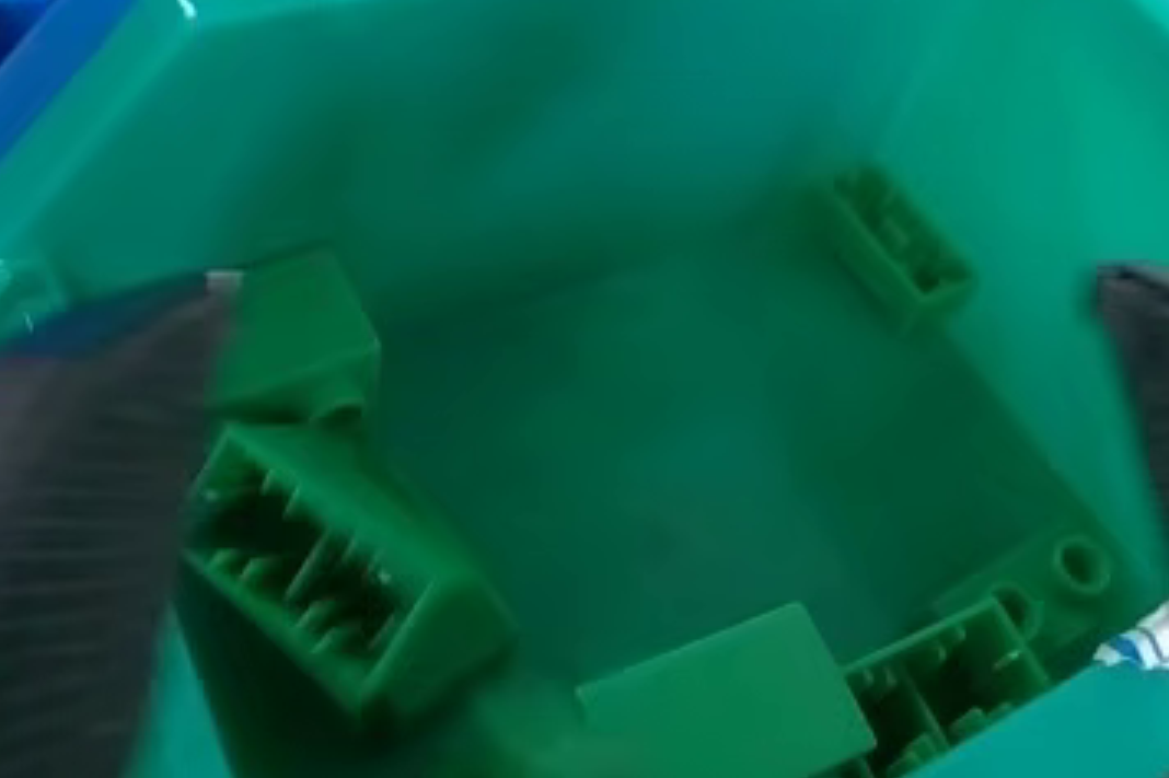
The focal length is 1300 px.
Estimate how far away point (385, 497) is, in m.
0.162
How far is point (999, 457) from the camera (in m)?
0.216
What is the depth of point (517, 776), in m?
0.152
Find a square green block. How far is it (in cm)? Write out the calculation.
Location: (743, 713)
Opposite edges: (631, 764), (843, 674)
Size in the image = √((843 - 631)² + (764 - 674)²) = 230 px
Real size ≈ 3.0 cm
Distance = focal length · real size / size in the image = 1300 · 3.0 / 230 = 17.0 cm
